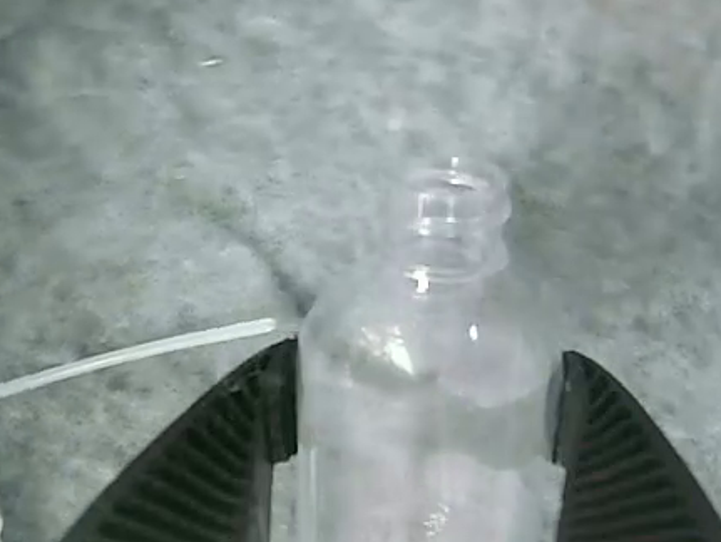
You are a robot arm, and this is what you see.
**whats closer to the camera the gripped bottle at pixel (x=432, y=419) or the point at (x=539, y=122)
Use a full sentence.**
Between the gripped bottle at pixel (x=432, y=419) and the point at (x=539, y=122), the one that comes first in depth is the gripped bottle at pixel (x=432, y=419).

